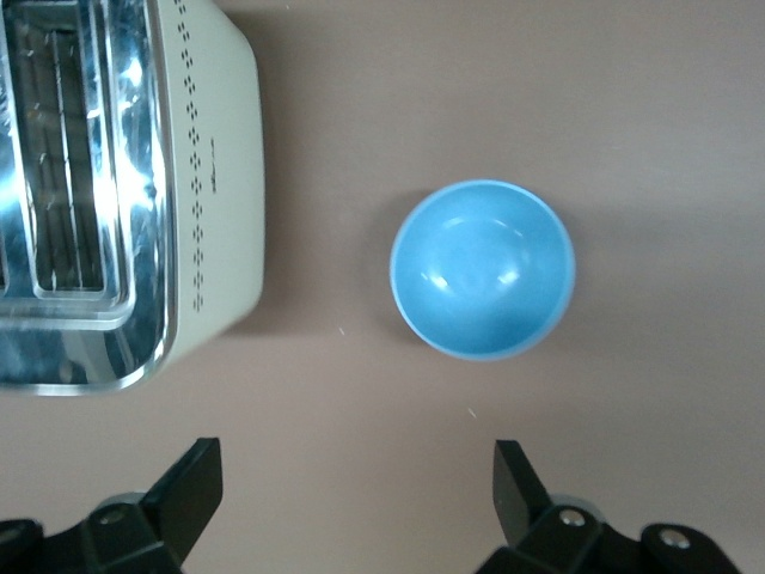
Q: Is the separation between the blue bowl at (482, 269) and the tool tip below 30 cm? Yes or no?
A: Yes.
